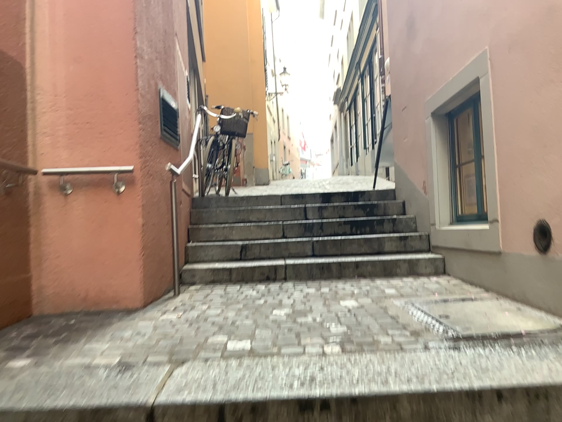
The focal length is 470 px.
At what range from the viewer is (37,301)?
273 centimetres

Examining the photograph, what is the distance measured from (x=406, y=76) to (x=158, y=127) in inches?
98.6

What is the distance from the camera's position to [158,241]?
312 cm

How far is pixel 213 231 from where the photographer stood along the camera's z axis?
14.6ft

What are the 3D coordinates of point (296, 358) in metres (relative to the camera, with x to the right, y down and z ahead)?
(0.08, 0.56, 1.78)

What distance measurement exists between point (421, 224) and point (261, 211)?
1.56 metres

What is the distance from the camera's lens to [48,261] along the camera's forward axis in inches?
108

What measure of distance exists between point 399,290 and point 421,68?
203 cm

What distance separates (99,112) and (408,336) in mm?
2146

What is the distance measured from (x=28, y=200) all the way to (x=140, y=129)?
30.1 inches

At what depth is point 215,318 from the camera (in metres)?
2.45

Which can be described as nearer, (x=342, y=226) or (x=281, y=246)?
(x=281, y=246)

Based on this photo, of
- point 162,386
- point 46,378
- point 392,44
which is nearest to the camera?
point 162,386

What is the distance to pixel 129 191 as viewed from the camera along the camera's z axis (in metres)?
2.81

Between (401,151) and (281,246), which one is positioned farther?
(401,151)

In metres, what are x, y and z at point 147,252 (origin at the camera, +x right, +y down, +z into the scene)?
(-0.81, 0.26, 2.95)

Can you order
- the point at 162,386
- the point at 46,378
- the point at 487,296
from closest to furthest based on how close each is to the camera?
the point at 162,386 → the point at 46,378 → the point at 487,296

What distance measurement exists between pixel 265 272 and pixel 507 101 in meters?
2.07

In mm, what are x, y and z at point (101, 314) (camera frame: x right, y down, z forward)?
(-998, 586, 2672)

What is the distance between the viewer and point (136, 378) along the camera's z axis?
165 centimetres

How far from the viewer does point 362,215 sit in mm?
4641

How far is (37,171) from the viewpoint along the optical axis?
9.03ft

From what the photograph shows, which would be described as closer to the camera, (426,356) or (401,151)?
(426,356)
